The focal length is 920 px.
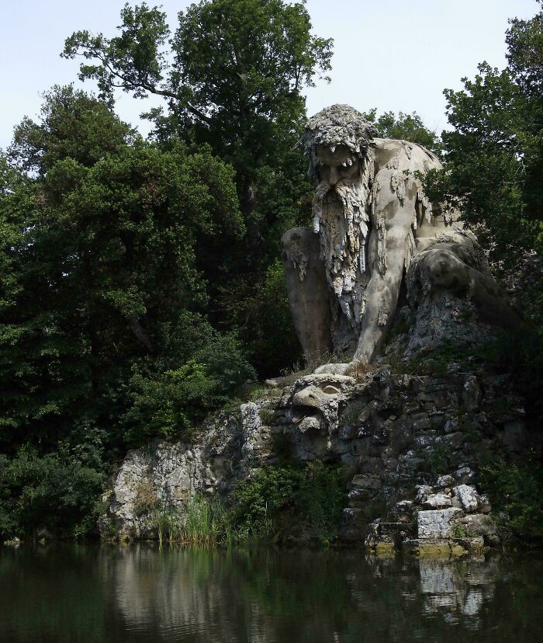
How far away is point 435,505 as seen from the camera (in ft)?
41.1

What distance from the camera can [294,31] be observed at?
28.5m

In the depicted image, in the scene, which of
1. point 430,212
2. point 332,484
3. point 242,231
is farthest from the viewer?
point 242,231

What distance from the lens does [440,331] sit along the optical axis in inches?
611

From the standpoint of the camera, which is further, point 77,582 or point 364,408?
point 364,408

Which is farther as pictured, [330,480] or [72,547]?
[72,547]

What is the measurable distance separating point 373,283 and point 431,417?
3748mm

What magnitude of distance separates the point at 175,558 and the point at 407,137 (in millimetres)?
16974

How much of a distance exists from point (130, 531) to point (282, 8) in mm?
17753

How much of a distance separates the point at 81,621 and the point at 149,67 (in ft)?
76.6

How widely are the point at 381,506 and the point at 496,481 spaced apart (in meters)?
1.84

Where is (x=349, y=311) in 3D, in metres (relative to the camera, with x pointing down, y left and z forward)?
(-0.20, -1.50, 17.64)

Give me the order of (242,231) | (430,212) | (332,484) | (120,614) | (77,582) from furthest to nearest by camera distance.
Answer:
(242,231), (430,212), (332,484), (77,582), (120,614)

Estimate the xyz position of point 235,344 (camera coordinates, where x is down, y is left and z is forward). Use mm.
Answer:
(536, 845, 21500)

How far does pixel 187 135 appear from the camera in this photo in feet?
95.9

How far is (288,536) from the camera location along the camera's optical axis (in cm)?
1518

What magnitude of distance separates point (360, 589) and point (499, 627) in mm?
2450

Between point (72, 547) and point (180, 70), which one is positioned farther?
point (180, 70)

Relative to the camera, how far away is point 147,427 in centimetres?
1983

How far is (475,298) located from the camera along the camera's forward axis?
52.0 ft

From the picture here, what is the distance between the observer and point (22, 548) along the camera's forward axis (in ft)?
61.8

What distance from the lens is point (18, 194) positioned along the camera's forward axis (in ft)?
76.8

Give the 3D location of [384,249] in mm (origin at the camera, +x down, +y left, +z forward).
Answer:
(-1343, -2113, 17188)
